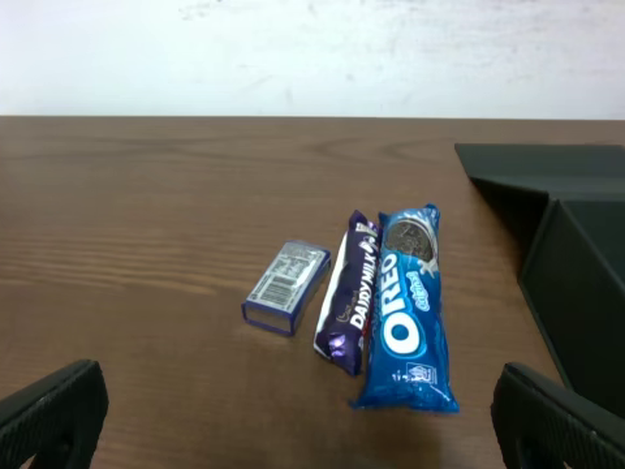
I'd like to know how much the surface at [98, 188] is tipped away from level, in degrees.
0
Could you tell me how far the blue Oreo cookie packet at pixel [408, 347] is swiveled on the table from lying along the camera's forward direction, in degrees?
9
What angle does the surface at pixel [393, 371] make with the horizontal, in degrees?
27
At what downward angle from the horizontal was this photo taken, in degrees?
38
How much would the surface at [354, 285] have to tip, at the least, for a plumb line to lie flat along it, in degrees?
76
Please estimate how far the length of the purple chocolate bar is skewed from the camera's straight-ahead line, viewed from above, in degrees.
15
